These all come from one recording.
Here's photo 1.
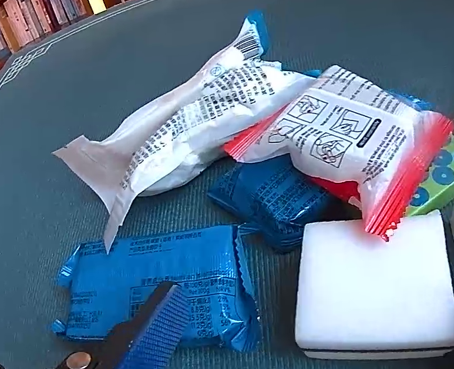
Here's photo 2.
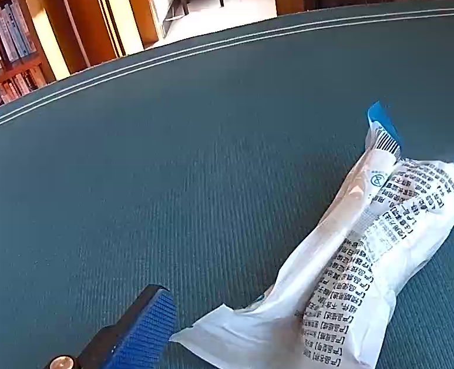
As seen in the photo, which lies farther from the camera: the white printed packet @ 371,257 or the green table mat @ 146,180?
The green table mat.
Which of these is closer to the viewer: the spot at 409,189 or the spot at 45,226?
The spot at 409,189.
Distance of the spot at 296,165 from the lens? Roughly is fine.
196 millimetres.
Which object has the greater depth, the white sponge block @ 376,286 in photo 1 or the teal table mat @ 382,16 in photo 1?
The teal table mat.
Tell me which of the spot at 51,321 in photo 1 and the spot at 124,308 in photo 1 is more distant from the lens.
The spot at 51,321 in photo 1.
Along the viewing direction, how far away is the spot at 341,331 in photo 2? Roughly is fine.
109 millimetres.
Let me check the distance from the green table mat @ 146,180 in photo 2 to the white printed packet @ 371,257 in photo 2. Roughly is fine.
143 millimetres.
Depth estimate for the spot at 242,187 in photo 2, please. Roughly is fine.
195 millimetres.
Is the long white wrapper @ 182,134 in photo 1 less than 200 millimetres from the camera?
Yep.
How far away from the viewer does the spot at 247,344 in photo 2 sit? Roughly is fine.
125 millimetres.
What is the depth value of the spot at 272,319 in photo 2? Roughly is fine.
124 millimetres.
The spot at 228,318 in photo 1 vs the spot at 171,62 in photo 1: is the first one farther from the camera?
Nope.
